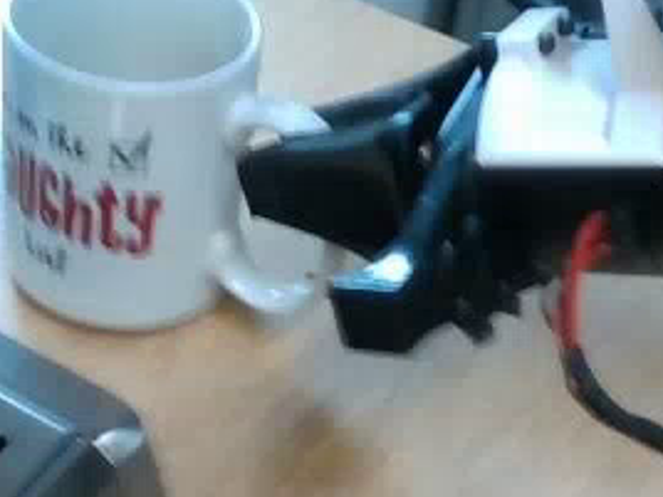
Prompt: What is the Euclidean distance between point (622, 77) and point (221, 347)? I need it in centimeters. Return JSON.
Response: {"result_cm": 18.4}

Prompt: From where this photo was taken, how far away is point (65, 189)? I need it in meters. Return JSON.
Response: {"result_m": 0.462}

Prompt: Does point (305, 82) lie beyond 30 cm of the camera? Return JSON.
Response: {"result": true}

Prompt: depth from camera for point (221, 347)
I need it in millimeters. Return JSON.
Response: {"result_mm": 500}

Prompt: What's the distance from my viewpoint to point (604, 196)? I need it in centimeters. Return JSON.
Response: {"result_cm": 37.5}

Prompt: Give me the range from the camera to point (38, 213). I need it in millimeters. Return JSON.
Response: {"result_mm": 475}

